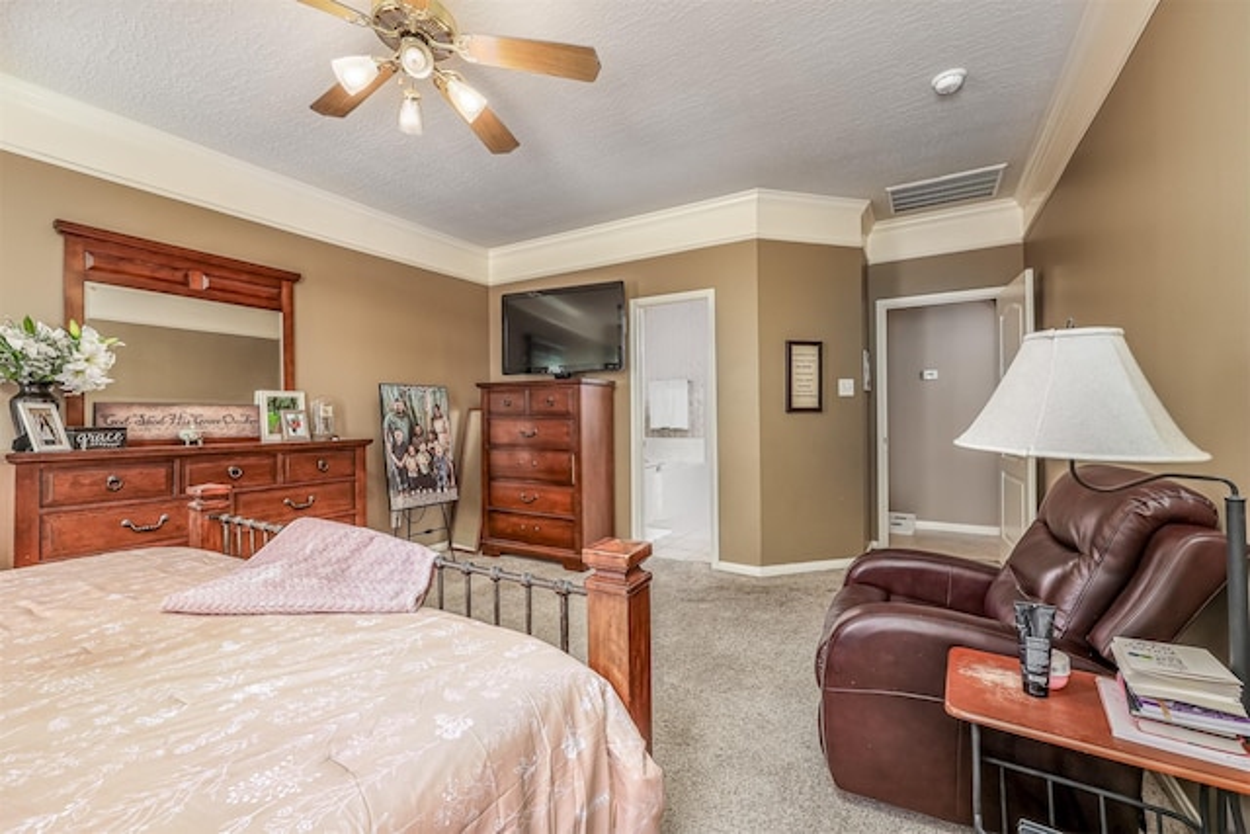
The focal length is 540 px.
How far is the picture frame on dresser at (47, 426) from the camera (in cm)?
235.4
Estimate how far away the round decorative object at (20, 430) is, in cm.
239.1
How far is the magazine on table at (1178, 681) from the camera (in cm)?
101.8
